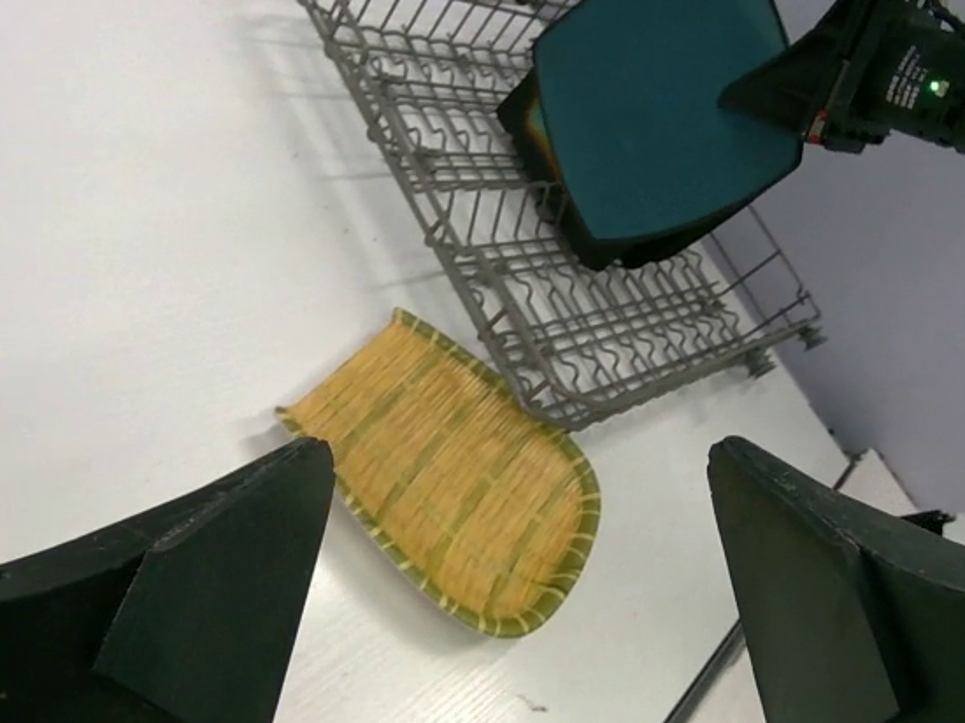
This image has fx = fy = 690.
Question: Would a finger opening of 0.3 meters be too small for the yellow ribbed plate at 446,474?
Answer: No

Question: is the yellow ribbed plate at 446,474 left or right of the plain teal plate at 665,99 in this picture?
Answer: Left

Question: Toward the yellow ribbed plate at 446,474, does the plain teal plate at 665,99 need to move up or down in the image?
Answer: Down

